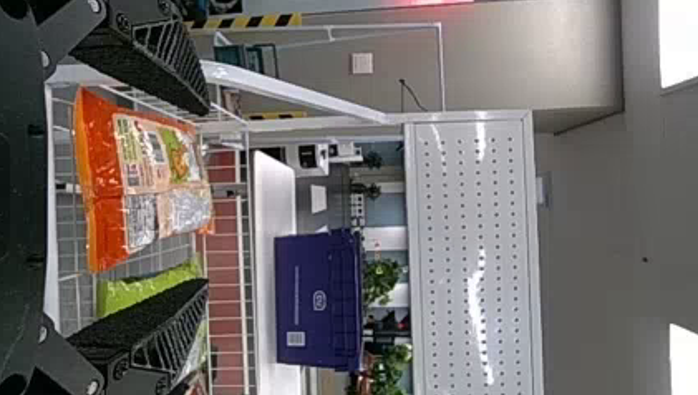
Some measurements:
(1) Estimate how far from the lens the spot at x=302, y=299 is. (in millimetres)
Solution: ~1398mm
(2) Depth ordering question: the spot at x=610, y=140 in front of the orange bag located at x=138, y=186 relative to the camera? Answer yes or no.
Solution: No
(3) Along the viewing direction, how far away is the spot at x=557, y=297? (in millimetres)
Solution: ~2859mm
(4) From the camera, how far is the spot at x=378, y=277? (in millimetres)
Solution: ~8999mm
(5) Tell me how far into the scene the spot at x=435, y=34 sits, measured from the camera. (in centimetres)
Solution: ~214.9cm
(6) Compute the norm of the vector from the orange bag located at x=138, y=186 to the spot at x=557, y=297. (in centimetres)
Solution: ~324.4cm
